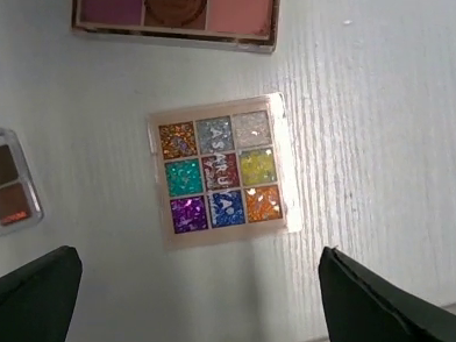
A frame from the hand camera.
Compute the depth of the multicoloured palette in camera coordinates.
23 cm
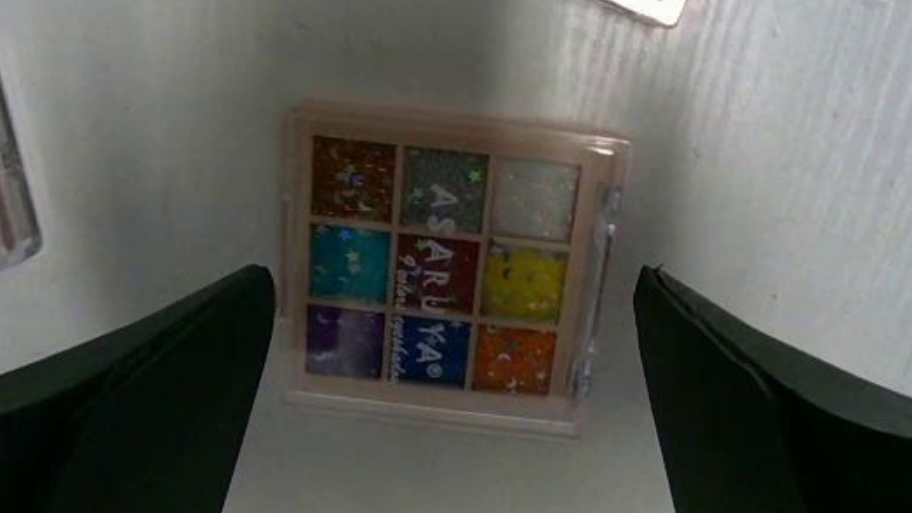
Compute the depth of the multicoloured palette in camera coordinates.
15 cm
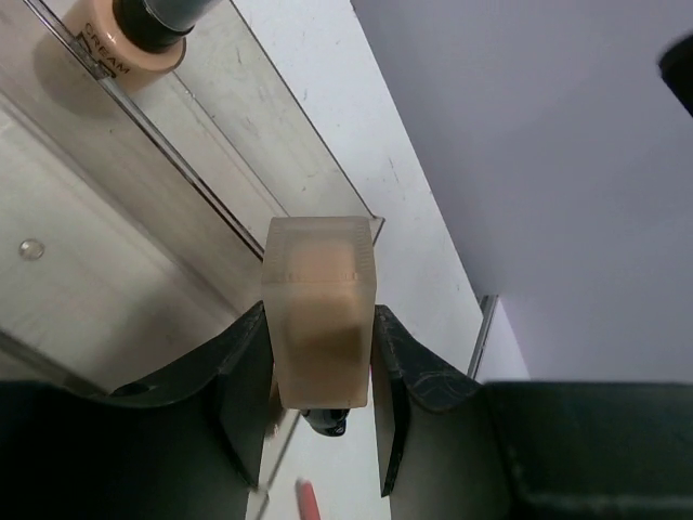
Compute the depth of the tan bottle in camera coordinates.
12 cm
